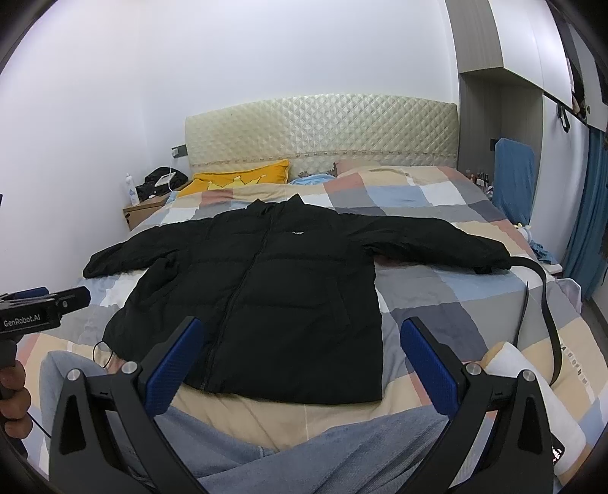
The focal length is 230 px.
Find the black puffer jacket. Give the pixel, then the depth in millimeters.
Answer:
[266, 300], 423mm
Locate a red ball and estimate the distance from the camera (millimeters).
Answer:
The camera can't see the red ball from here.
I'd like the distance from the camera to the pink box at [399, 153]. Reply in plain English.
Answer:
I can't tell, because I don't see any pink box.
